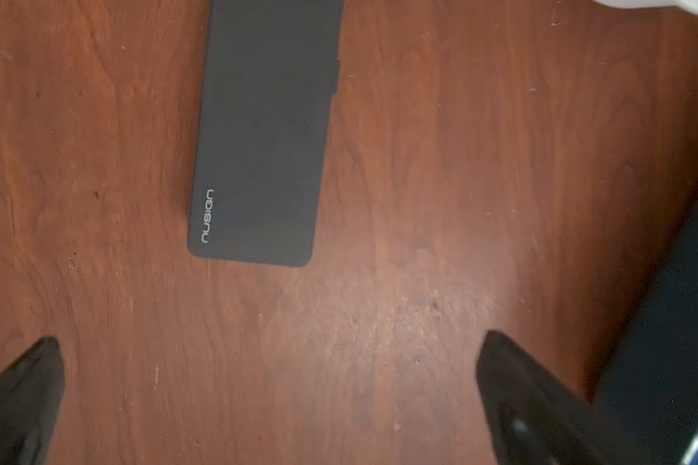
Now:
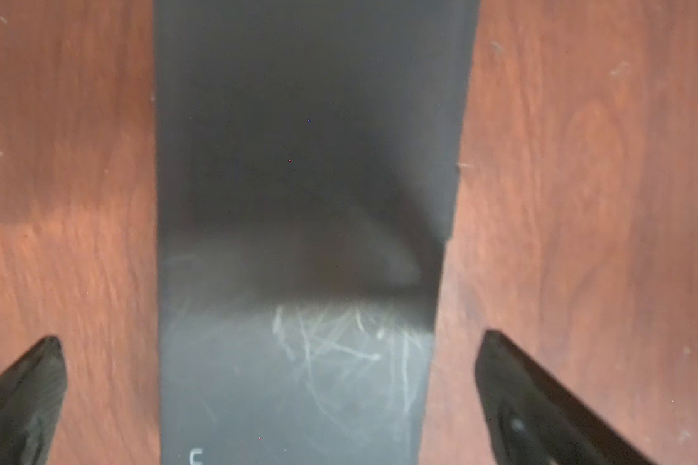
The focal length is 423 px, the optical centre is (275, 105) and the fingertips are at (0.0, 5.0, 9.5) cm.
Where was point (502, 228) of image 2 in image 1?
[370, 112]
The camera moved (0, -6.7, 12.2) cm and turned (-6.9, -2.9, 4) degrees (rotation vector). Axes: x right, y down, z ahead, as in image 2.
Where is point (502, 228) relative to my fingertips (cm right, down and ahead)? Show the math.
In image 1: (370, 112)
Lens distortion: small
Without the rotation = (370, 112) rotated by (6.9, 2.9, -4) degrees = (392, 53)
Parallax in y = 53 - 228 = -175 px
Pixels from centre = 53 - 105 = -52 px
Depth = (focal length * move down - pixels from centre * move ahead) / parallax = (423 * (-6.7) - (-52) * 12.2) / (-175) = (-2834.1 - (-634.4)) / (-175) = -2199.7 / (-175) = 12.6 cm
Right of the camera: about 6.8 cm
Down from the camera: about 3.4 cm
Offset = (right, down, depth) - fingertips = (6.8, 3.4, 12.6) - (0.0, 5.0, 9.5) = (6.8, -1.6, 3.1) cm
Would the fingertips close on that exact spot? no
